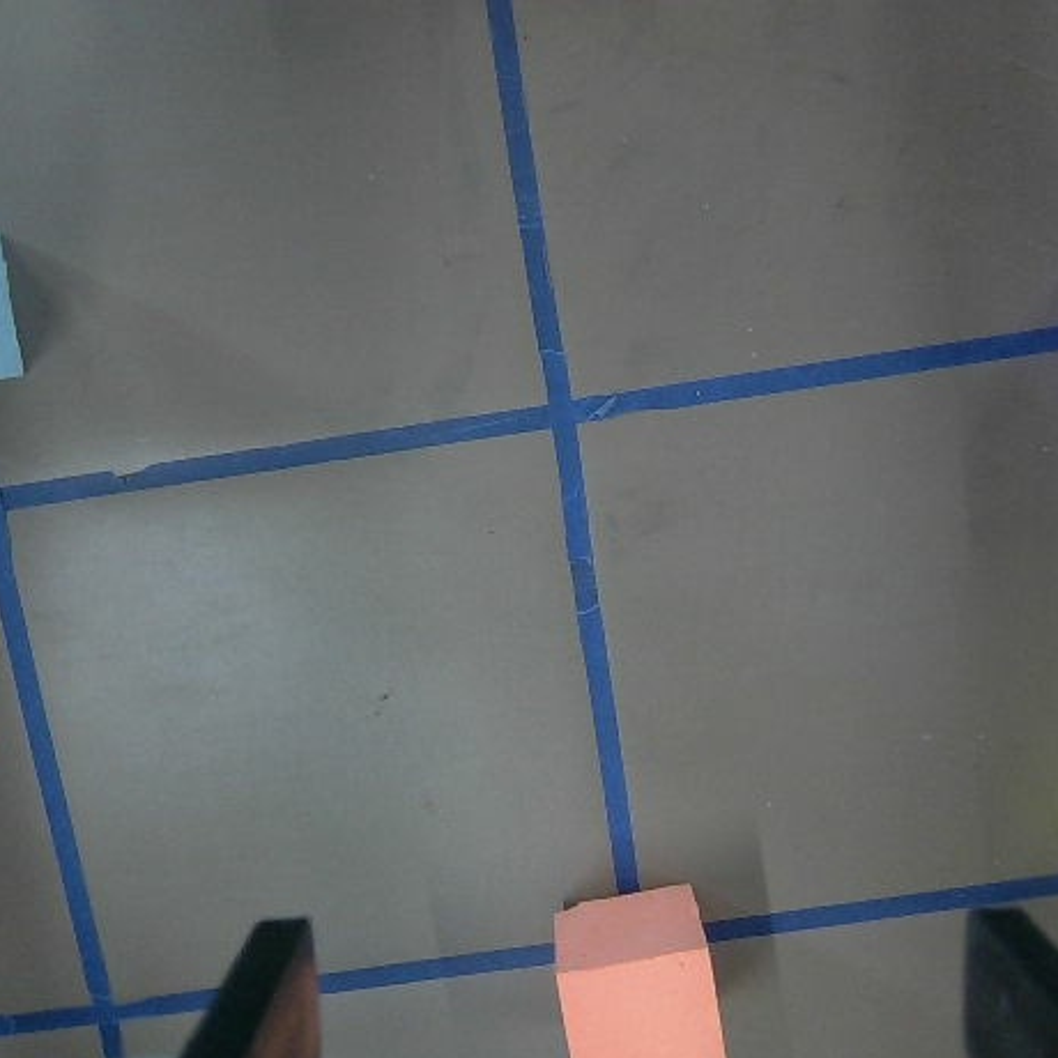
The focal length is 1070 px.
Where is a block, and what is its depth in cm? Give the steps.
Location: (633, 967)
Edge pixels: (561, 1008), (713, 982)
Apparent size = √((713 - 561)² + (1008 - 982)²) = 154 px
Real size ≈ 5.9 cm
Depth = focal length × real size / apparent size = 1070 × 5.9 / 154 = 41.0 cm
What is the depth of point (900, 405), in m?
0.431
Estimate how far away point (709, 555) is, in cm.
44.1
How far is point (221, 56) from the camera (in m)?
0.414
